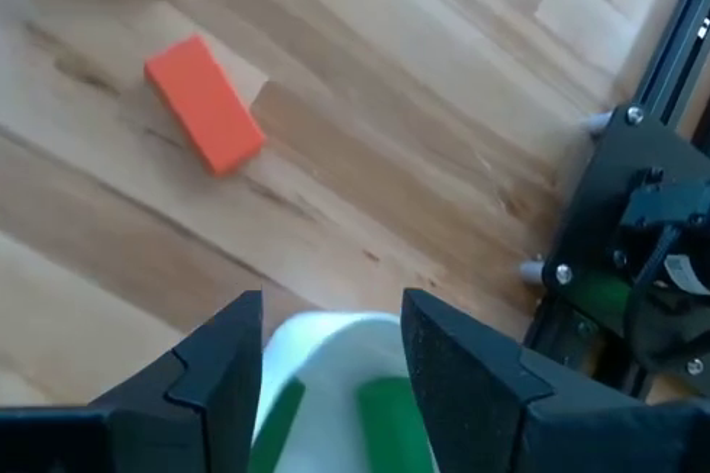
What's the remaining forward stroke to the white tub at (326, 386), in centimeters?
10.1
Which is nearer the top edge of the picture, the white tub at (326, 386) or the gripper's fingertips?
the gripper's fingertips
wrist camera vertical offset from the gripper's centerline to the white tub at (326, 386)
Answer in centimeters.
down 10.4
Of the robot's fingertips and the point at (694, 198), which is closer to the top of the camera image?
the point at (694, 198)
